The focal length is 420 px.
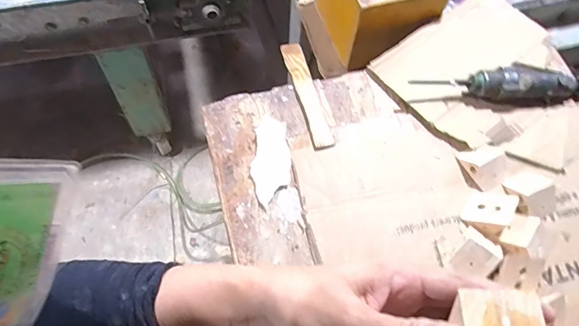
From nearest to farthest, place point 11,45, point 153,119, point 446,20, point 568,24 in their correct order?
point 446,20 < point 568,24 < point 11,45 < point 153,119

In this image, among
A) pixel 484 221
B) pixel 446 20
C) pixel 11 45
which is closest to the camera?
pixel 484 221

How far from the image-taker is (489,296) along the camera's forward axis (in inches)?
9.03

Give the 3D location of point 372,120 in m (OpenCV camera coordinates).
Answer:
(0.136, -0.070, 0.694)

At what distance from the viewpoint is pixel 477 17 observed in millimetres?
786

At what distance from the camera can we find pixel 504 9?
2.594ft

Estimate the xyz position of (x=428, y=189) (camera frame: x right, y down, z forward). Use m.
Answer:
(0.208, 0.040, 0.637)

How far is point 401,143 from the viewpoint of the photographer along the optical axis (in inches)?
26.44

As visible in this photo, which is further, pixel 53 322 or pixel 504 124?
pixel 504 124

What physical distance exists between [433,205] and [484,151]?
126mm

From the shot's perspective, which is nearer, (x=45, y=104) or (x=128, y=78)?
(x=128, y=78)

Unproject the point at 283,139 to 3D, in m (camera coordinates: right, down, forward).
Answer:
(-0.009, -0.038, 0.673)

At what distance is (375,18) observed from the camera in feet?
2.421

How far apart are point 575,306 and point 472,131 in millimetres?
279

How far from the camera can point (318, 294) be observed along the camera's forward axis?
245 millimetres

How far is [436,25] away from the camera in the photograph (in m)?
0.775

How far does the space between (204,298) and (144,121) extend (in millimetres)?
1156

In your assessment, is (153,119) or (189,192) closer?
(153,119)

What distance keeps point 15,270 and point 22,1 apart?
970 mm

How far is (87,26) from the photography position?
105.8 cm

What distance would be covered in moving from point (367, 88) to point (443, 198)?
0.727 feet

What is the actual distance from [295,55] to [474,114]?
31.7 centimetres

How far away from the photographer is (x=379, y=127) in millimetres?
686
